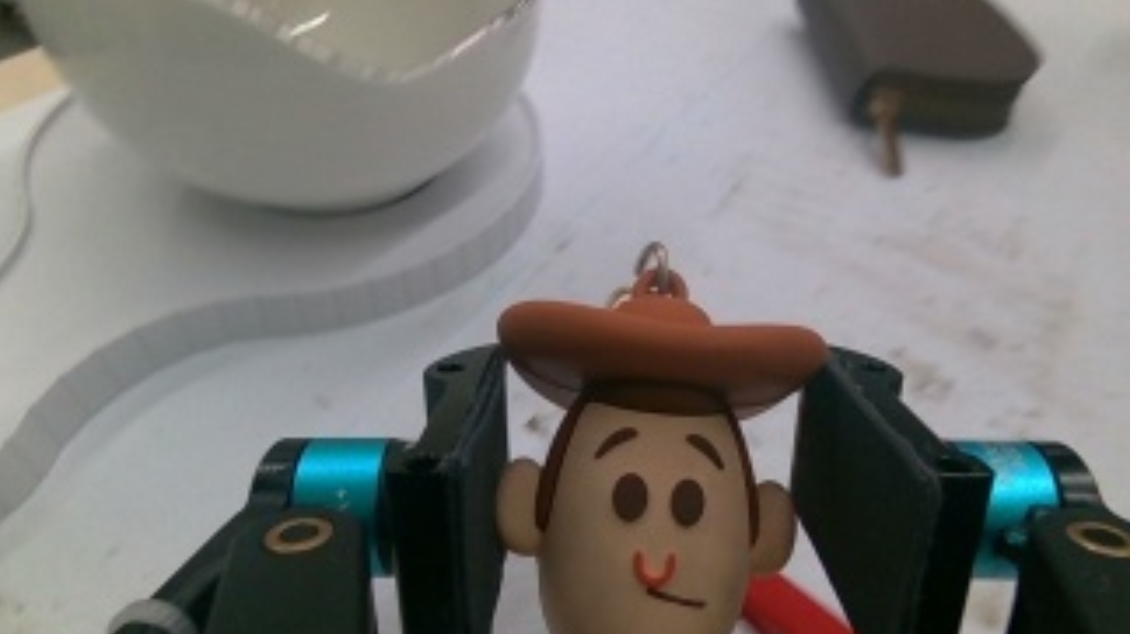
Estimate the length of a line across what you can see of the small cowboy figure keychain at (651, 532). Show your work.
Physical span: about 3.5 cm
Edge pixels: (502, 532), (792, 532)
Apparent span = 792 - 502 = 290 px
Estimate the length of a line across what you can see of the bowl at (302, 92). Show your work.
Physical span: about 11.3 cm
Edge pixels: (75, 94), (516, 94)
Apparent span = 516 - 75 = 441 px
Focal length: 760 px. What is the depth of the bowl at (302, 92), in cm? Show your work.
Distance = focal length * physical span / apparent span = 760 * 11.3 / 441 = 19.5 cm
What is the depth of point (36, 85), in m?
0.32
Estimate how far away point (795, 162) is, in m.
0.30
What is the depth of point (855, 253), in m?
0.26
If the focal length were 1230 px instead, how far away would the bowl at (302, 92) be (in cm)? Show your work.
Distance = focal length * physical span / apparent span = 1230 * 11.3 / 441 = 31.5 cm
